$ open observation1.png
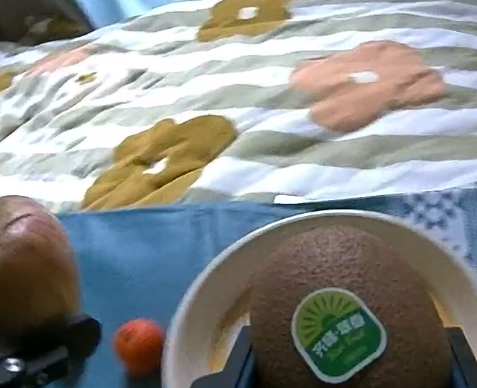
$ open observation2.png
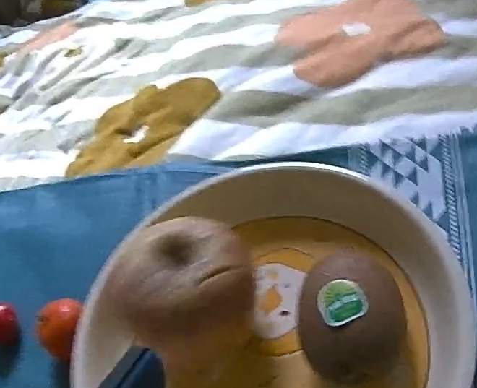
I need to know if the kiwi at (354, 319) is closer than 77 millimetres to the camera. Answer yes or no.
No.
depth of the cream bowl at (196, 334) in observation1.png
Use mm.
280
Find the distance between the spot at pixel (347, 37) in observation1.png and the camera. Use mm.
901
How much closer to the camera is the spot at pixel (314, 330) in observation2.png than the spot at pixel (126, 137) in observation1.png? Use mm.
702
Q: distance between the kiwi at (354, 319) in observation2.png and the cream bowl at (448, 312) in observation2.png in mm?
43
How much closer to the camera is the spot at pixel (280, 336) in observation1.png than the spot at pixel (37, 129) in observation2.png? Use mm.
820
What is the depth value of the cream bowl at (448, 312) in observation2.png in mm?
170
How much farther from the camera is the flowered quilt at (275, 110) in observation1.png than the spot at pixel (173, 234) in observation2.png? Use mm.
578
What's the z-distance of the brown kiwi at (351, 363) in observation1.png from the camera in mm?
87
